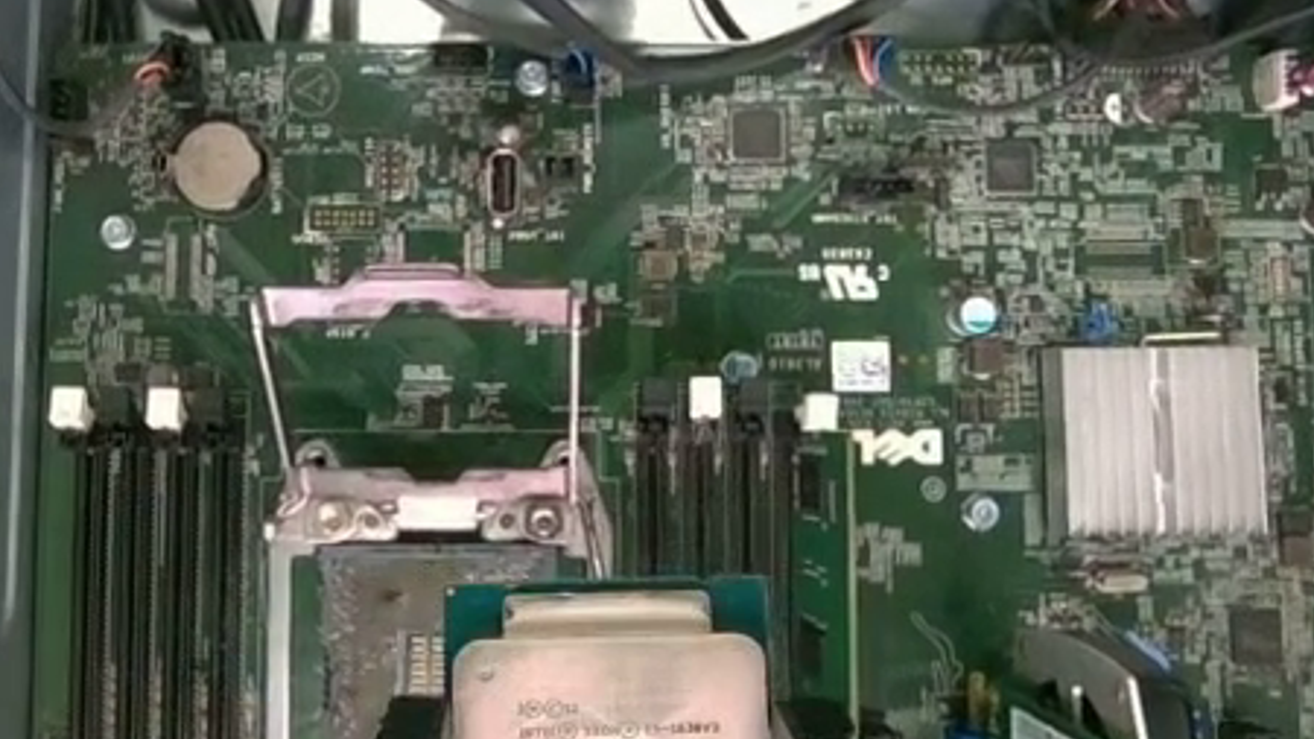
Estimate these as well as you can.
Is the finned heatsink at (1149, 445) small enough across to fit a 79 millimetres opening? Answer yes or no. Yes
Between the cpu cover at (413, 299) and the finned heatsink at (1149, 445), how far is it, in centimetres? My estimate is 16 centimetres.
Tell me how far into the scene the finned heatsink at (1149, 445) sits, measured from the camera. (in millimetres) Roughly 247 millimetres from the viewpoint.
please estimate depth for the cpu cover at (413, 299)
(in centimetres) The depth is 22 centimetres.
